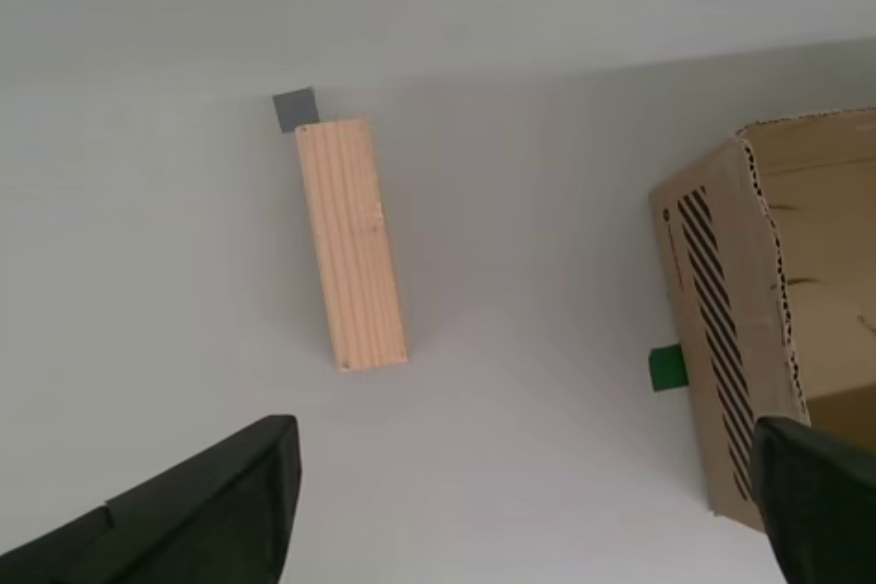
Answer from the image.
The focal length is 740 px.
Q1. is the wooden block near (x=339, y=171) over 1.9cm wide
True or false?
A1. true

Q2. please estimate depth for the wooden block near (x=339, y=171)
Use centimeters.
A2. It's about 36cm away.

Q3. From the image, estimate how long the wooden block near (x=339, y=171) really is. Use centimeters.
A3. 12cm, roughly.

